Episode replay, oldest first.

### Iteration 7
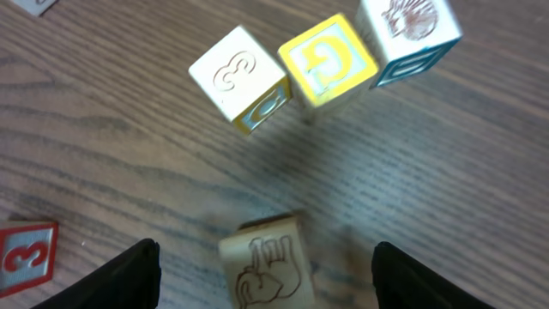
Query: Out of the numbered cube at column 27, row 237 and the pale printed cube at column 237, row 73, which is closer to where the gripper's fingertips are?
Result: The pale printed cube.
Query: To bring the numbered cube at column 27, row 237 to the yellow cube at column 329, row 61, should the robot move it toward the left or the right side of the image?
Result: Right.
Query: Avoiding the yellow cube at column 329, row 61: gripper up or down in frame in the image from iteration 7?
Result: Down.

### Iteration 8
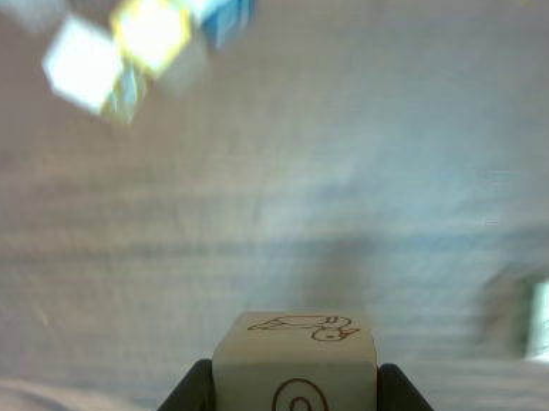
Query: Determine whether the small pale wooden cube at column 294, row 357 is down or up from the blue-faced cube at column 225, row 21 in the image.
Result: Down.
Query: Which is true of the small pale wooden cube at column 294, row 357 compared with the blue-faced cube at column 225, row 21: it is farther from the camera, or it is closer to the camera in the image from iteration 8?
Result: Closer.
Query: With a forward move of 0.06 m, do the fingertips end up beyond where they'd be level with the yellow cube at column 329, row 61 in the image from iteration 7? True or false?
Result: True.
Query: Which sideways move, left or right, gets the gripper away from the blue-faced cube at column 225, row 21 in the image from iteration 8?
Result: Right.
